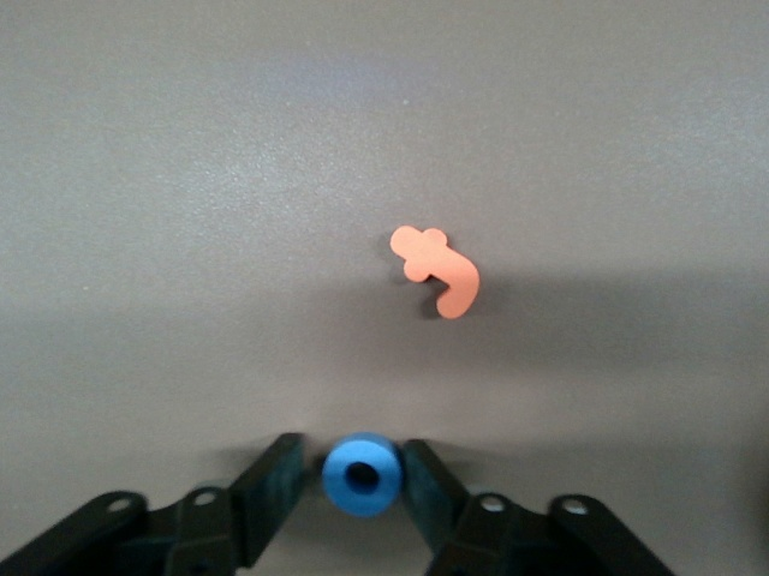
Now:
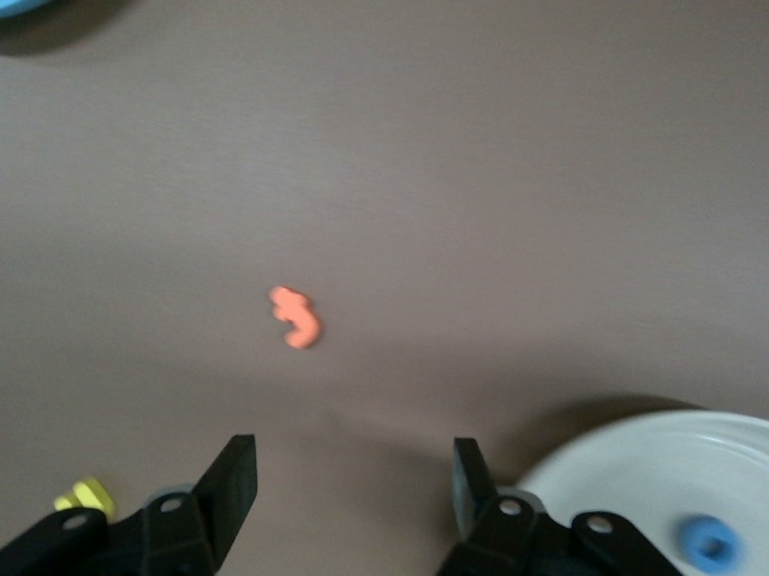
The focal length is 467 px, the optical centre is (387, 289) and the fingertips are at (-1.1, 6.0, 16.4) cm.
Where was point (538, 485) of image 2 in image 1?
out of view
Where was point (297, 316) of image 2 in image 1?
[441, 267]
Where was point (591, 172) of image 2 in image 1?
out of view
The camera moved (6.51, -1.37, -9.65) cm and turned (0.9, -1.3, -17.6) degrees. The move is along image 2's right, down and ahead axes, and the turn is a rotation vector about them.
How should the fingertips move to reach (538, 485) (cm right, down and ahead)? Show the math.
In image 1: out of view, so can't triangulate
Depth by eye: about 21.3 cm
Right of the camera = (x - centre x) * depth / focal length = (538 - 387) * 21.3 / 467 = 6.9 cm
Down from the camera = (y - centre y) * depth / focal length = (485 - 289) * 21.3 / 467 = 8.9 cm
Offset = (right, down, depth) - fingertips = (6.9, 8.9, 21.3) - (-1.1, 6.0, 16.4) = (8.0, 2.9, 4.9) cm
Between the fingers? no
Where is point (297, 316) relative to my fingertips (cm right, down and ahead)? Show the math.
In image 1: (441, 267)
Lens distortion: small
Without the rotation = (441, 267) rotated by (-0.9, 1.3, 17.6) degrees = (455, 293)
Disparity in x = 455 - 297 = 158 px
Pixels from centre = 455 - 387 = 68 px
Depth = (focal length * move right - pixels from centre * move ahead) / disparity = (467 * 6.51 - 68 * (-9.65)) / 158 = (3040.17 - (-656.2)) / 158 = 3696.37 / 158 = 23.4 cm
Right of the camera = (x - centre x) * depth / focal length = (297 - 387) * 23.4 / 467 = -4.5 cm
Down from the camera = (y - centre y) * depth / focal length = (316 - 289) * 23.4 / 467 = 1.4 cm
Offset = (right, down, depth) - fingertips = (-4.5, 1.4, 23.4) - (-1.1, 6.0, 16.4) = (-3.4, -4.6, 7.0) cm
Between the fingers? no
